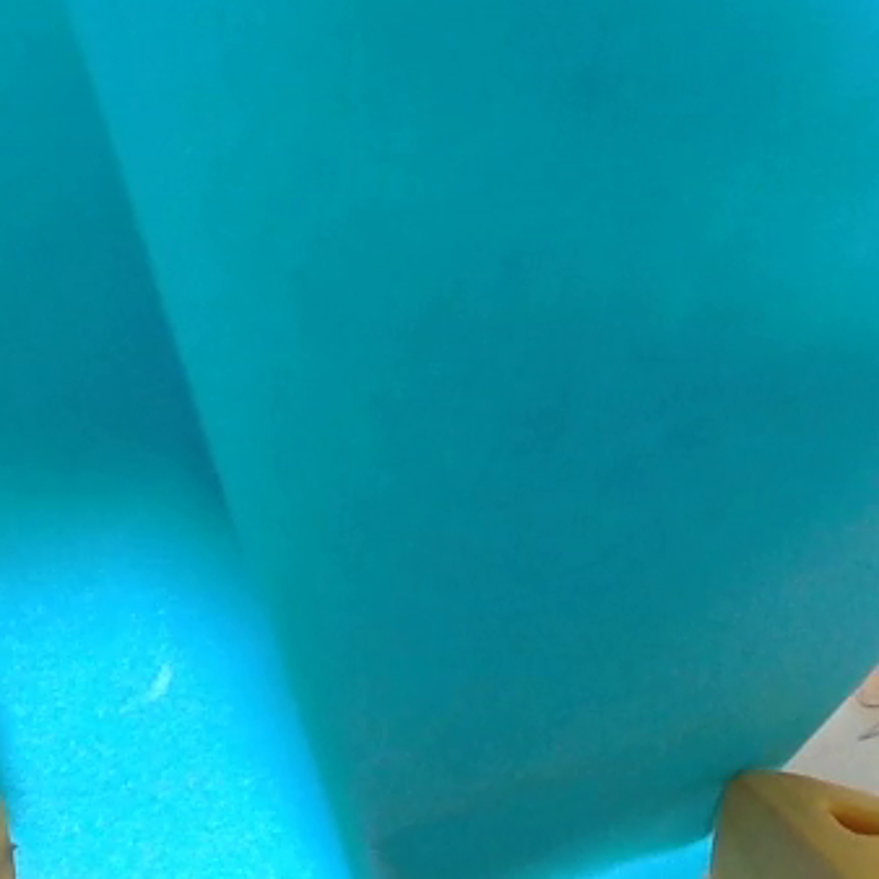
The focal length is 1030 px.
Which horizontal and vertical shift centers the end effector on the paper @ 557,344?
right by 2.0 centimetres, up by 3.7 centimetres

